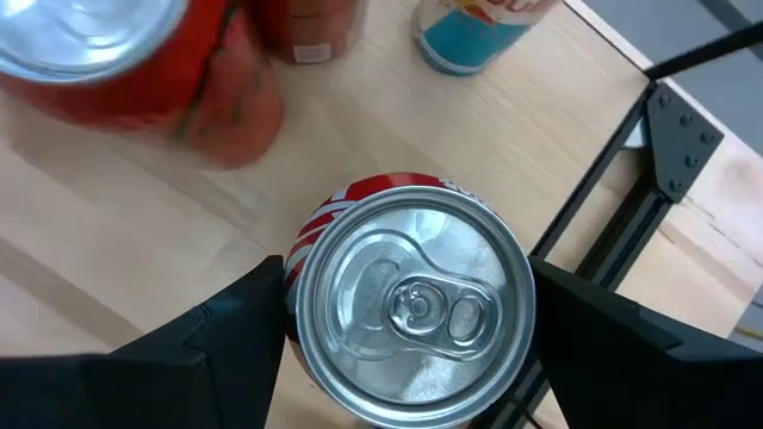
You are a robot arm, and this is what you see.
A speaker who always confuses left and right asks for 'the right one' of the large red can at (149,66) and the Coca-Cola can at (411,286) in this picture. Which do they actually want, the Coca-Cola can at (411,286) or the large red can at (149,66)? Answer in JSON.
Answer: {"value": "the large red can"}
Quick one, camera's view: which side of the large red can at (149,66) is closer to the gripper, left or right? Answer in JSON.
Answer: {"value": "right"}
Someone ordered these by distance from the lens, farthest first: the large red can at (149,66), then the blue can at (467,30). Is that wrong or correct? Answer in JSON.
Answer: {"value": "wrong"}
